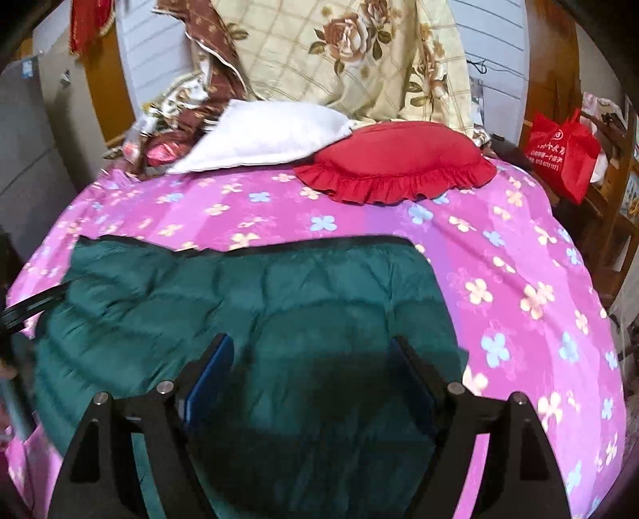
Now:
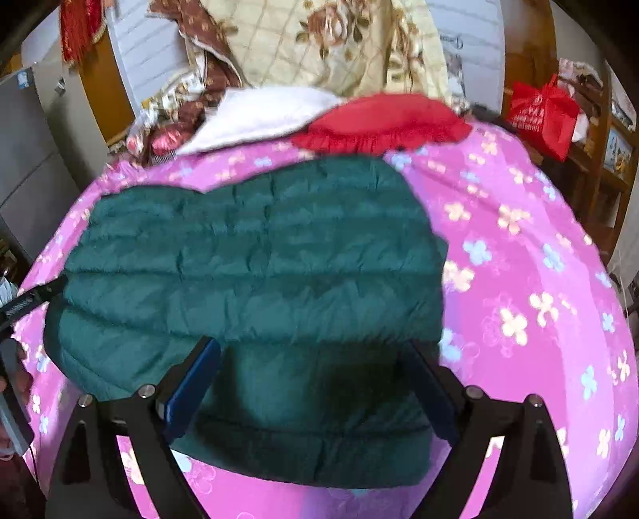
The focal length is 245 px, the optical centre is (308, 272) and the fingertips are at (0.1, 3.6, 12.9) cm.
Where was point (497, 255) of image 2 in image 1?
[515, 352]
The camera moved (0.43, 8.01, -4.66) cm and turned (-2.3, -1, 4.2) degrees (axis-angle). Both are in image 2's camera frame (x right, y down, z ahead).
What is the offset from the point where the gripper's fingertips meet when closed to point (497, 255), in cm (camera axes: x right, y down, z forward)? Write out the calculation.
Same point in image 1: (515, 352)
Lens distortion: too large to triangulate
Estimated depth ≈ 22.4 cm
Right of the camera ≈ 22.1 cm
Down from the camera ≈ -2.0 cm
From the fingertips = (right, down, depth) - fingertips = (22.1, -2.0, 22.4) - (0.1, 3.6, 12.9) = (22.0, -5.6, 9.5) cm
Between the fingers? no
